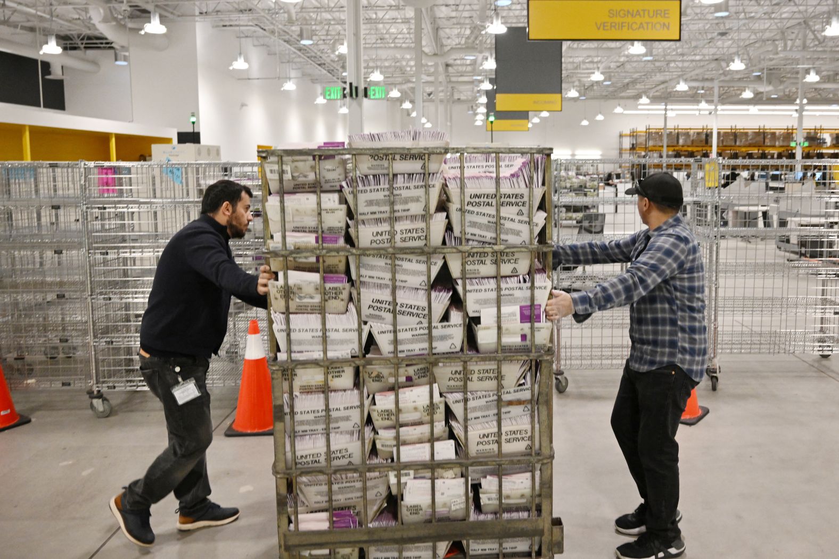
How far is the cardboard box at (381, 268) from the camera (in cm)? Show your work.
Edges: (350, 266), (442, 264)
True size ≈ 33.3 cm
Size in the image = sqrt((442 - 350)^2 + (266 - 264)^2) = 92 px
Focal length ≈ 700 px
Distance from the camera = focal length * true size / size in the image = 700 * 33.3 / 92 = 253.4 cm
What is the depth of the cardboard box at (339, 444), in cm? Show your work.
Edges: (285, 454), (372, 444)
True size ≈ 32.2 cm
Size in the image = sqrt((372 - 285)^2 + (454 - 444)^2) = 88 px
Distance from the camera = focal length * true size / size in the image = 700 * 32.2 / 88 = 256.1 cm
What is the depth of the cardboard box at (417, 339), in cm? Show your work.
Edges: (374, 340), (463, 339)
True size ≈ 31.9 cm
Size in the image = sqrt((463 - 374)^2 + (340 - 339)^2) = 89 px
Distance from the camera = focal length * true size / size in the image = 700 * 31.9 / 89 = 250.9 cm
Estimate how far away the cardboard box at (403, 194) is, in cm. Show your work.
Edges: (342, 191), (442, 185)
True size ≈ 35.8 cm
Size in the image = sqrt((442 - 342)^2 + (191 - 185)^2) = 100 px
Distance from the camera = focal length * true size / size in the image = 700 * 35.8 / 100 = 250.6 cm
